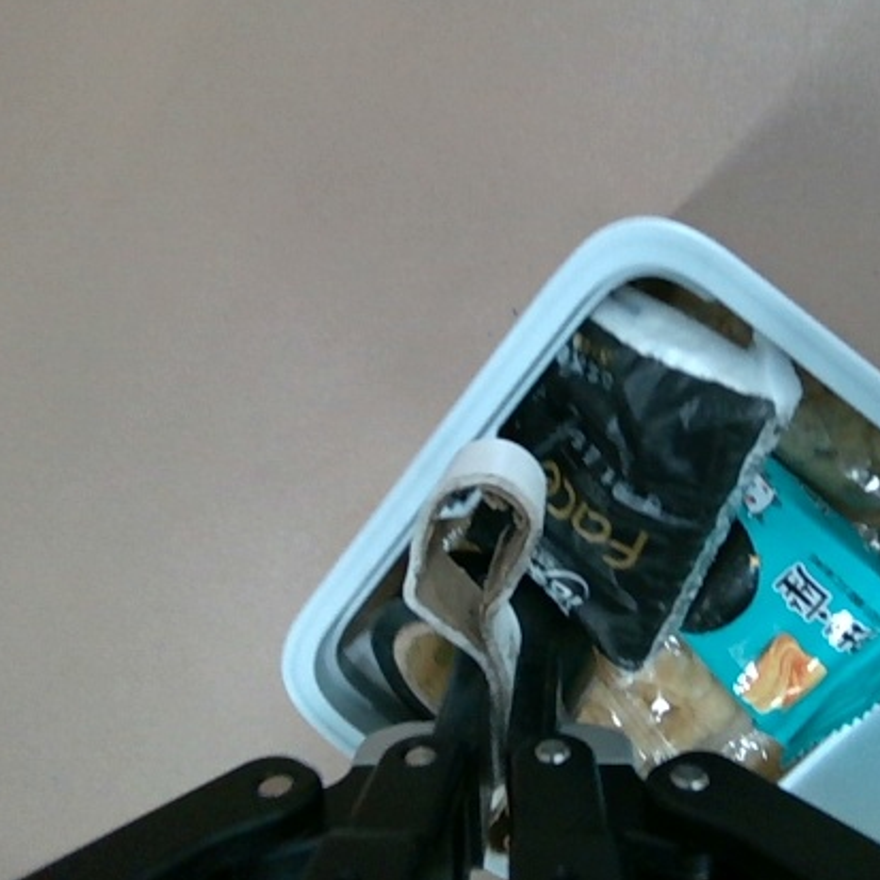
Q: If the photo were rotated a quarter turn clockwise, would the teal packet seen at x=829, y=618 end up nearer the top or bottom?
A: Bottom
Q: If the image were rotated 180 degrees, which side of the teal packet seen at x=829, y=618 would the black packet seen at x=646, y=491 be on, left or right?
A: Right
